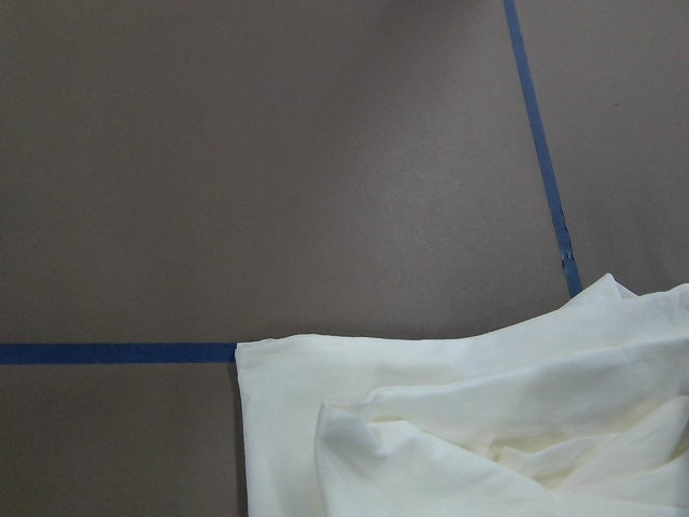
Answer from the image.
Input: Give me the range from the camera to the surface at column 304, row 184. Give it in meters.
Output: about 0.300 m
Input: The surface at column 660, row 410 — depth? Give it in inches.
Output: about 11.2 in
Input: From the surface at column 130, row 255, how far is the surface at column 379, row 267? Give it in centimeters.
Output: about 13.6 cm
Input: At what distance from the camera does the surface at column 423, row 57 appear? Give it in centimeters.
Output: about 35.8 cm
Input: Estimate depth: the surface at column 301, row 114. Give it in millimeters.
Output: about 318 mm
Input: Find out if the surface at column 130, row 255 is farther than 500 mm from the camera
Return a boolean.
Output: false
